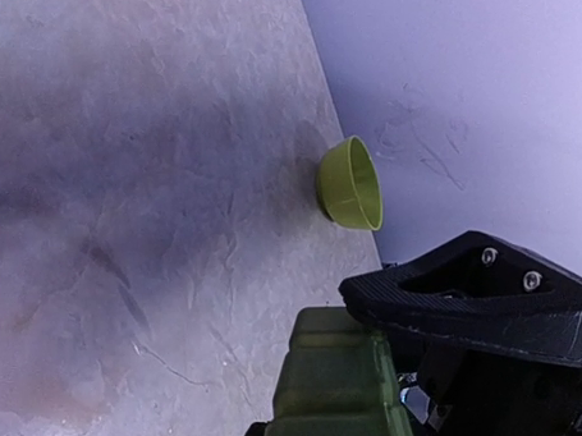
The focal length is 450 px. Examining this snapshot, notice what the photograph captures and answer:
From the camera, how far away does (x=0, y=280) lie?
0.165 metres

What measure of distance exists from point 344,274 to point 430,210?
267 millimetres

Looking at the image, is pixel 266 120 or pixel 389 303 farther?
pixel 266 120

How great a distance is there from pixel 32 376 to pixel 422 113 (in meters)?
0.651

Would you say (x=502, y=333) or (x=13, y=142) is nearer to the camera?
(x=502, y=333)

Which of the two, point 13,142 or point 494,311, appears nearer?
point 494,311

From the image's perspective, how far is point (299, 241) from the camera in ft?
1.465

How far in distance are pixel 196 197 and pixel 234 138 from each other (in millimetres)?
84

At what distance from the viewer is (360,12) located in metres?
0.660

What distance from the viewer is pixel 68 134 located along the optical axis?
21.4 cm

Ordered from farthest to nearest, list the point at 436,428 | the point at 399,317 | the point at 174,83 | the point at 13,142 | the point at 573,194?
the point at 573,194, the point at 174,83, the point at 13,142, the point at 436,428, the point at 399,317

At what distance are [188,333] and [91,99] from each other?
15.0 cm

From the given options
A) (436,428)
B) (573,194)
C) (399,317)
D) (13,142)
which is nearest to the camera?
(399,317)

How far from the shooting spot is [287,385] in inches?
3.25

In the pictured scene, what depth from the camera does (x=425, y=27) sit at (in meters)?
0.634

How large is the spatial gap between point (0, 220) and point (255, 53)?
33.1 centimetres

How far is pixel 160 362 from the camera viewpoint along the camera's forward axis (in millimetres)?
242

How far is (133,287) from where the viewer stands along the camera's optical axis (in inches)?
9.34

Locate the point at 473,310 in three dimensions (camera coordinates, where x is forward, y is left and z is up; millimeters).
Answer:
(112, -49, -25)

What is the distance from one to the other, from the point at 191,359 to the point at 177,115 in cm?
16.4

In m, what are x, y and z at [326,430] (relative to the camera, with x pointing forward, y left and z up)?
(0.068, -0.005, -0.035)

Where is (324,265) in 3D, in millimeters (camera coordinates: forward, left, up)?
(491, -36, -52)

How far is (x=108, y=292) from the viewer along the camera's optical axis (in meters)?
0.220
